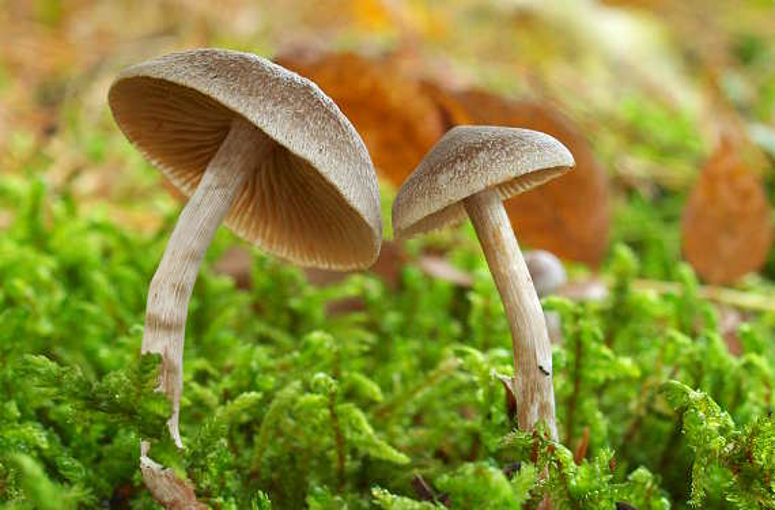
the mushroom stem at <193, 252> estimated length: 3.5 cm
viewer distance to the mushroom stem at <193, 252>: 11.2 cm
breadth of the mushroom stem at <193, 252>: 0.4 cm
